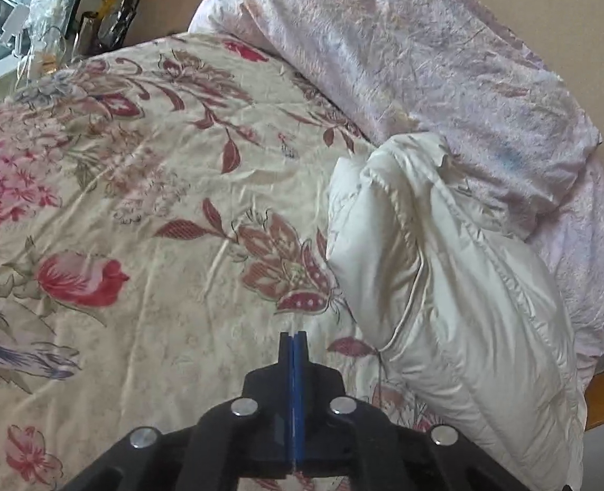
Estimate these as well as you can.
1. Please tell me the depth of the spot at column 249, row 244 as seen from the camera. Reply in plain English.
The camera sees the spot at column 249, row 244 at a depth of 8.3 in.
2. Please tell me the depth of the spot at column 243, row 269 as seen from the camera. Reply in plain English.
The camera sees the spot at column 243, row 269 at a depth of 7.8 in.
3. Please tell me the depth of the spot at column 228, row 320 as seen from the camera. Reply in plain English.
The camera sees the spot at column 228, row 320 at a depth of 6.8 in.
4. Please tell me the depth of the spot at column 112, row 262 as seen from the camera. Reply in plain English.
The camera sees the spot at column 112, row 262 at a depth of 5.8 in.
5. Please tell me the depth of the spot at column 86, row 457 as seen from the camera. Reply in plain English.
The camera sees the spot at column 86, row 457 at a depth of 3.6 in.
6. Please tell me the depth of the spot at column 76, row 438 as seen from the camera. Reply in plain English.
The camera sees the spot at column 76, row 438 at a depth of 3.7 in.
